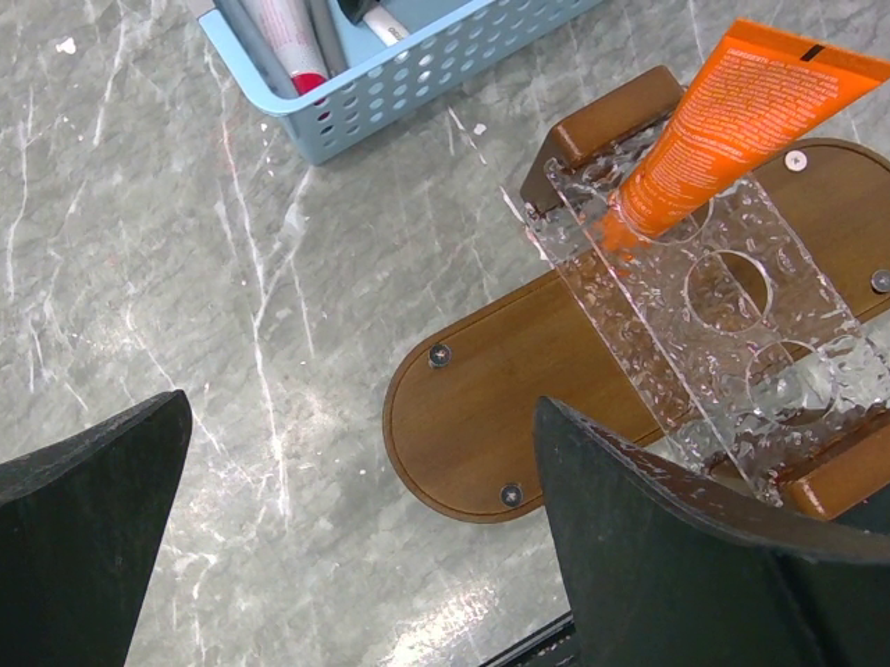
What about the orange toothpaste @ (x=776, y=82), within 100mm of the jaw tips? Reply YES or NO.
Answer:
NO.
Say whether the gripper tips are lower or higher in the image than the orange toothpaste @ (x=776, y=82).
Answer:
Lower.
